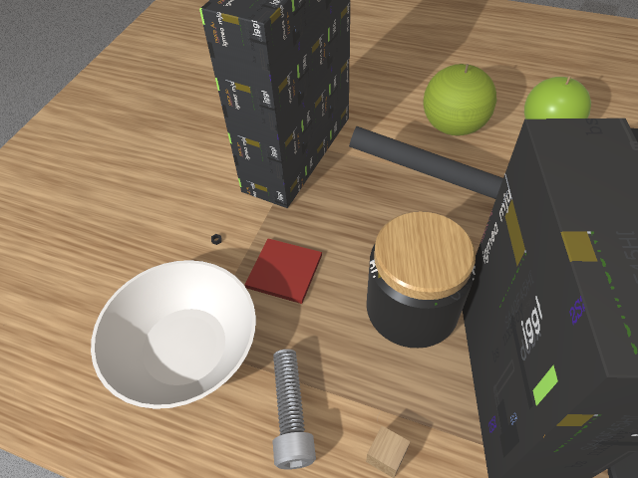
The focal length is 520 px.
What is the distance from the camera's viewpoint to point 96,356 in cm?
41.6

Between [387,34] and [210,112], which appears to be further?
[387,34]

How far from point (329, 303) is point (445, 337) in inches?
4.24

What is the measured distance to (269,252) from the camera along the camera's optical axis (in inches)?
20.06

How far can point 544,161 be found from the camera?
0.287 m

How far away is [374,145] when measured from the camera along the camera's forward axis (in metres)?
0.509

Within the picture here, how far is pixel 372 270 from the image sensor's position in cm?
41.0

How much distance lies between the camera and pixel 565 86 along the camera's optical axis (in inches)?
22.02

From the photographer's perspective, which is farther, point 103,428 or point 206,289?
point 206,289

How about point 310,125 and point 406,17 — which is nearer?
point 310,125

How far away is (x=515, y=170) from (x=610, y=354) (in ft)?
0.462

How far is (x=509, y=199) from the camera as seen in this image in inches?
13.27

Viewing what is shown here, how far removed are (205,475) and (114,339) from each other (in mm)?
138

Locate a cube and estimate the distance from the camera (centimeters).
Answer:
(387,451), 37.8 centimeters

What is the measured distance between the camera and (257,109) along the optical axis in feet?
1.492

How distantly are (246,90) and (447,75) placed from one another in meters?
0.242

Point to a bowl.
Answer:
[172, 334]

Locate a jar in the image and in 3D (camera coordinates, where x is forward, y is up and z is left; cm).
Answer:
[419,278], at (38.1, -2.9, -7.4)

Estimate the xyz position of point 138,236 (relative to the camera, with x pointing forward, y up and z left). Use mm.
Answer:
(536, 3, 187)

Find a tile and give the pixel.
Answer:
(284, 271)

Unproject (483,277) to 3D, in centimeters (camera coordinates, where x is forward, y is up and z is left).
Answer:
(39.8, -3.0, -12.7)
